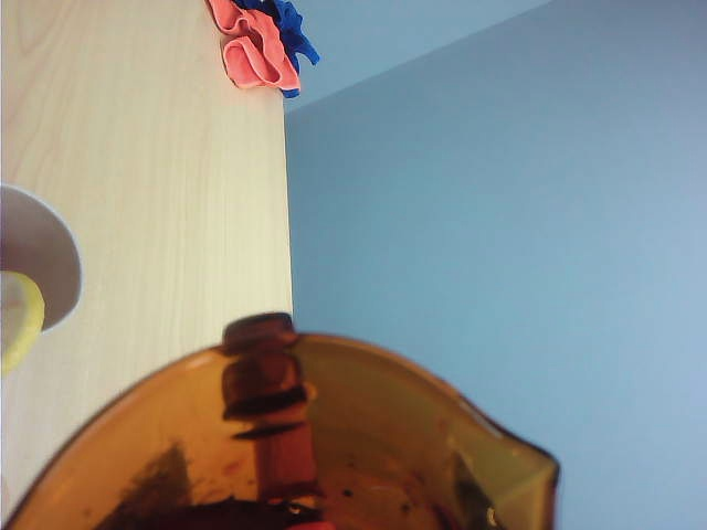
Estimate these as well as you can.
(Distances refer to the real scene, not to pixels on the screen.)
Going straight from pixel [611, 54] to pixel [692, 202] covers 0.68 m.
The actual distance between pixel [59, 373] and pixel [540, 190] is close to 1.69 m.
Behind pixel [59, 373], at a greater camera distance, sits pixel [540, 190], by 1.43 m.
